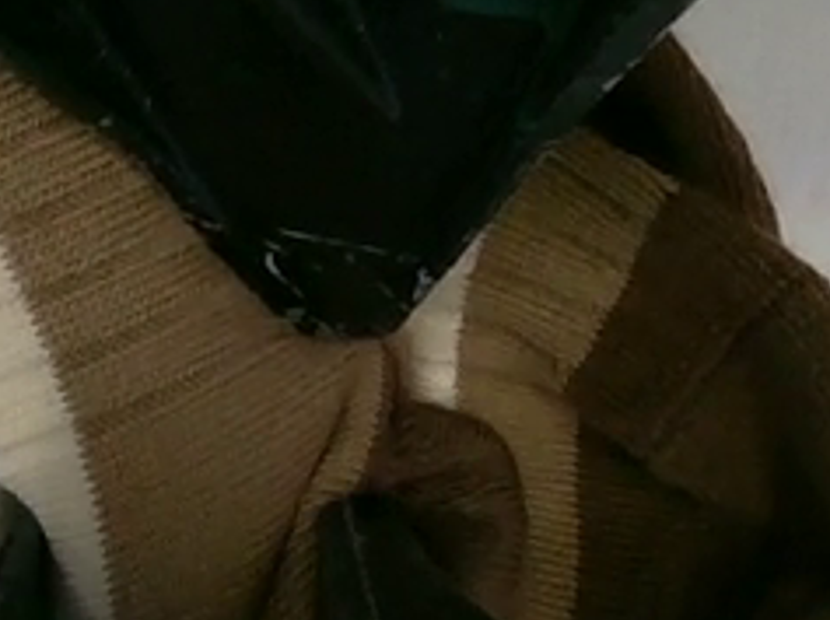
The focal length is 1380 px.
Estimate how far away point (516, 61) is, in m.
0.088
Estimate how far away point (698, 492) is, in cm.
13.5
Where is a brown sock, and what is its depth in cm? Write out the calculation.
Location: (565, 429)
Edges: (36, 516), (759, 177)
Size in pixels = sqrt((759 - 36)^2 + (516 - 177)^2) = 799 px
Physical size: about 7.9 cm
Distance = focal length * physical size / size in pixels = 1380 * 7.9 / 799 = 13.6 cm
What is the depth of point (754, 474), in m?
0.131
